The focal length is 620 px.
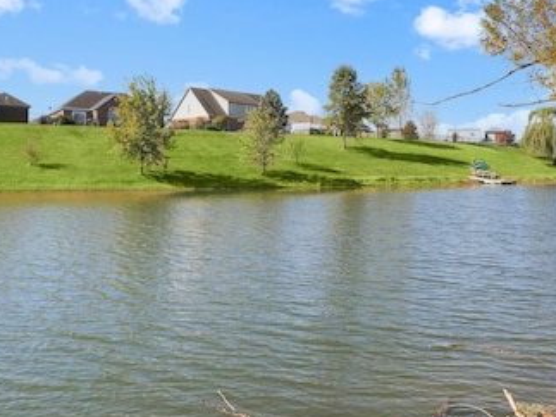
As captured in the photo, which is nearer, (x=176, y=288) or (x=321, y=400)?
(x=321, y=400)

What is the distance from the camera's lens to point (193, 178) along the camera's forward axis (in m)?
73.8

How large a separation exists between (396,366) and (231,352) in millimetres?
3829

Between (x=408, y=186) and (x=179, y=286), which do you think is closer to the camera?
(x=179, y=286)

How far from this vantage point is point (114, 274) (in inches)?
952

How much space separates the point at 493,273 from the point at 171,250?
1423 cm

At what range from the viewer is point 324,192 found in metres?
68.9

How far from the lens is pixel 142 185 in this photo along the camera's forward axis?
6833 cm

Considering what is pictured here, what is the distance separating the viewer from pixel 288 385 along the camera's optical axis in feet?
41.9

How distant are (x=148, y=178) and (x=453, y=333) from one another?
58.9 metres

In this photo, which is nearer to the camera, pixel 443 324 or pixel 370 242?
pixel 443 324

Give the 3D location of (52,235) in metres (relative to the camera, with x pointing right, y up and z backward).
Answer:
(-11.33, -1.23, -34.56)

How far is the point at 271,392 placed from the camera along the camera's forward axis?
40.9ft

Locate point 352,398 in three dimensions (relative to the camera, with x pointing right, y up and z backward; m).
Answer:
(1.41, -3.49, -11.85)

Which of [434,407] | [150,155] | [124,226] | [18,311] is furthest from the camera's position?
[150,155]

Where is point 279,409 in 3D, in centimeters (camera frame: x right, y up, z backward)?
(9, -354, -1163)

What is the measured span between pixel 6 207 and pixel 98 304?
33.4m

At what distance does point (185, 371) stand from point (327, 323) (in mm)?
4462

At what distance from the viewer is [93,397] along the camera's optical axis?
503 inches

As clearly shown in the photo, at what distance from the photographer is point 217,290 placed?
69.5 ft

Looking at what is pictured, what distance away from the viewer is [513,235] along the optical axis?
34.1 m

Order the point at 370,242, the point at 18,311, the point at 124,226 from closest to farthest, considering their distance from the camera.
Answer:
1. the point at 18,311
2. the point at 370,242
3. the point at 124,226

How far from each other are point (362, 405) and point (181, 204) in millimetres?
42824
